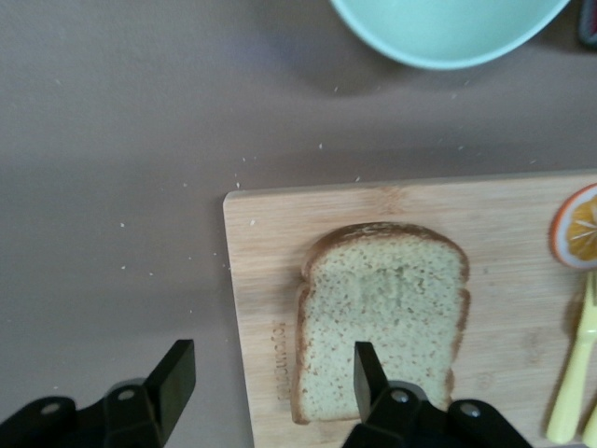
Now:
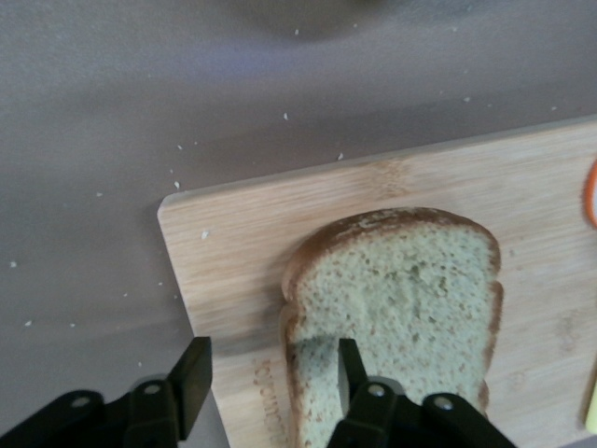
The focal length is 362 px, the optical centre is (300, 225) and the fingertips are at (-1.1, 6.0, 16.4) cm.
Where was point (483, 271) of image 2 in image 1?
[454, 279]
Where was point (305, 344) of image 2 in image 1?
[313, 311]
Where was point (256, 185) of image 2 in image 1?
[293, 192]
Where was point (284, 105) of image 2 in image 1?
[320, 138]
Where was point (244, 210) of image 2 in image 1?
[282, 209]
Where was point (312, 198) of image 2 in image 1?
[331, 207]
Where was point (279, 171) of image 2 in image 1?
[311, 184]
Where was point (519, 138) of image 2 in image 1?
[497, 182]
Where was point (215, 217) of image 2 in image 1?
[261, 211]
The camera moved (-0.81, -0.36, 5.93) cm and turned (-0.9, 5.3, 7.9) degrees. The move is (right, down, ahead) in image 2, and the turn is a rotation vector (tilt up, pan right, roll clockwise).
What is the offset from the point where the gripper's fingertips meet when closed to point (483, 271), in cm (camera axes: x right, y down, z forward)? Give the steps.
Same point in image 1: (454, 279)
Lens distortion: small
Corrected for the turn = (454, 279) rotated by (0.9, -5.3, -7.9) degrees = (421, 253)
Disparity in x = 421 - 483 = -62 px
Pixels from centre = 421 - 300 = 121 px
Depth = (focal length × move right - pixels from centre × move ahead) / disparity = (362 × (-0.81) - 121 × 5.93) / (-62) = (-293.22 - 717.53) / (-62) = -1010.75 / (-62) = 16.3 cm
Right of the camera = (x - centre x) × depth / focal length = (483 - 300) × 16.3 / 362 = 8.2 cm
Down from the camera = (y - centre y) × depth / focal length = (271 - 225) × 16.3 / 362 = 2.1 cm
Offset = (right, down, depth) - fingertips = (8.2, 2.1, 16.3) - (-1.1, 6.0, 16.4) = (9.3, -3.9, -0.1) cm
Would the fingertips close on that exact spot? no
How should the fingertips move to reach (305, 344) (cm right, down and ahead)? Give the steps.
Same point in image 1: (313, 311)
Lens distortion: small
Corrected for the turn = (313, 311) rotated by (0.9, -5.3, -7.9) degrees = (291, 305)
Disparity in y = 305 - 344 = -39 px
Pixels from centre = 305 - 225 = 80 px
Depth = (focal length × move down - pixels from centre × move ahead) / disparity = (362 × (-0.36) - 80 × 5.93) / (-39) = (-130.32 - 474.4) / (-39) = -604.72 / (-39) = 15.5 cm
Right of the camera = (x - centre x) × depth / focal length = (305 - 300) × 15.5 / 362 = 0.2 cm
Down from the camera = (y - centre y) × depth / focal length = (344 - 225) × 15.5 / 362 = 5.1 cm
Offset = (right, down, depth) - fingertips = (0.2, 5.1, 15.5) - (-1.1, 6.0, 16.4) = (1.3, -0.9, -0.9) cm
Would the fingertips close on that exact spot? yes
